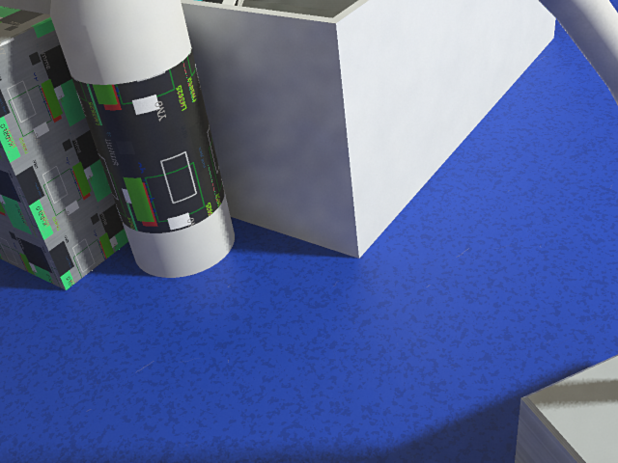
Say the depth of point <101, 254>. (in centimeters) About 52 centimeters
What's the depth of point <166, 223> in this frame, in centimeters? About 47 centimeters
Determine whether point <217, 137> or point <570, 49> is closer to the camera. Point <217, 137>
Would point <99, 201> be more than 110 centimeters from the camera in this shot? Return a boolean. False
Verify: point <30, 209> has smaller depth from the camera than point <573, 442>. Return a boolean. False
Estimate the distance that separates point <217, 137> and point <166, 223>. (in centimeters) About 8 centimeters
